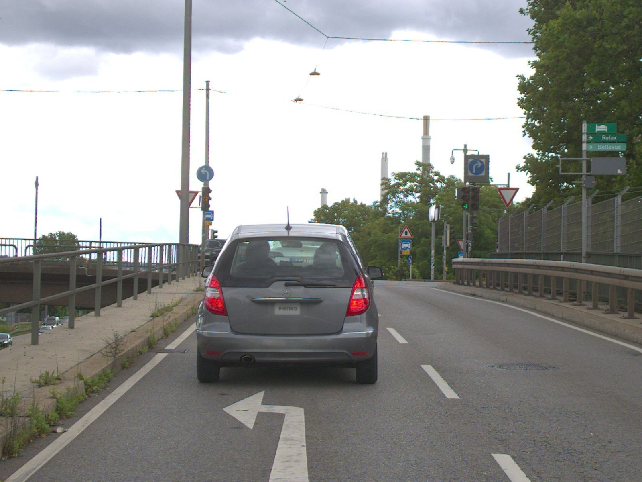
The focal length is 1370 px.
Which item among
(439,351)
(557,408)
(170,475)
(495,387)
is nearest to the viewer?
(170,475)

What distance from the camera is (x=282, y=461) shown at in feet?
29.7

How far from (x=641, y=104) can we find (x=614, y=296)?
7099 millimetres

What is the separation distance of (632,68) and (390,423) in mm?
23052

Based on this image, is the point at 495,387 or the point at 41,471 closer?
the point at 41,471

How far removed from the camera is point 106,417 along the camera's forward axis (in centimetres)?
1104

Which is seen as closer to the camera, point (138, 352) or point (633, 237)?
point (138, 352)

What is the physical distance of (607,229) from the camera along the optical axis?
28625 mm

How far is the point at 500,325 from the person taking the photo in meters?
22.5

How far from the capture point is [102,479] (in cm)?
838

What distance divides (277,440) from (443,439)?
1.26 metres

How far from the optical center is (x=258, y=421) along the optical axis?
1081cm

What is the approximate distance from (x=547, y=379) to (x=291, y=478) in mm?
6288

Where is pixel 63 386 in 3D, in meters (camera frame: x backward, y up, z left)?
(-11.76, -1.23, 2.20)

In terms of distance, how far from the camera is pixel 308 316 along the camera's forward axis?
12553mm

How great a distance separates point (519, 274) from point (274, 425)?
28099 mm

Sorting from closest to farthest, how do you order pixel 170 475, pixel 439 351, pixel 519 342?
pixel 170 475, pixel 439 351, pixel 519 342

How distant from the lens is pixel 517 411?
1180 cm

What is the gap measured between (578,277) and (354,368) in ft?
48.7

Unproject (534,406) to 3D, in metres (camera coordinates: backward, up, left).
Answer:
(-12.06, -1.44, -1.87)

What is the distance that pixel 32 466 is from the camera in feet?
28.7

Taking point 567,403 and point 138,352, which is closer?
point 567,403

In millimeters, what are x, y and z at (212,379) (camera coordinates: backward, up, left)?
(-12805, -1278, 1005)
